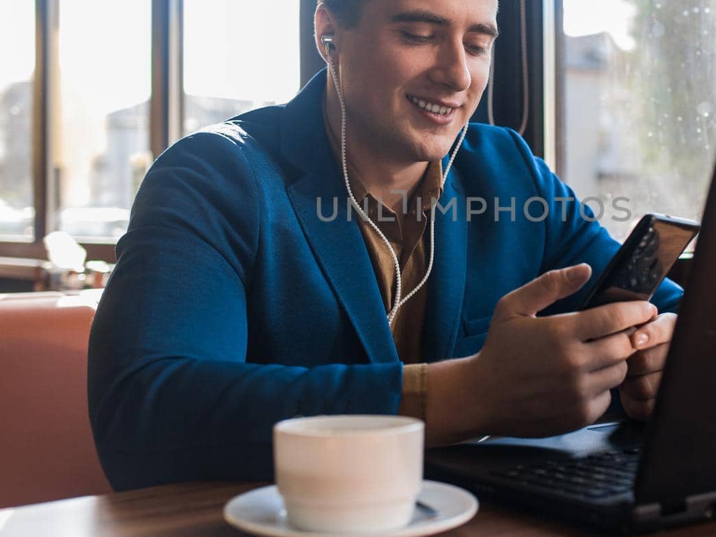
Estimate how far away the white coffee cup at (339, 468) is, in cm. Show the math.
Endpoints: (274, 474), (422, 474)
Physical span ≈ 9.2 cm
Span in pixels = 422 - 274 = 148 px
Focal length ≈ 1000 px
Depth = focal length * physical span / span in pixels = 1000 * 9.2 / 148 = 62.2 cm
